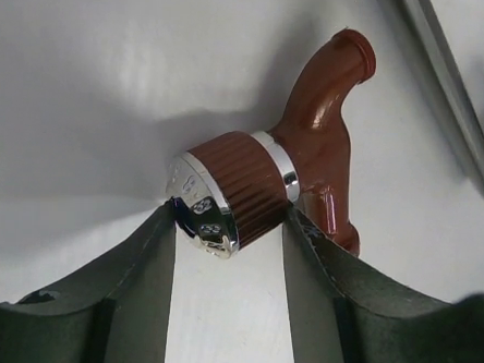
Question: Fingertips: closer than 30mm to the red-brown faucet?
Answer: Yep.

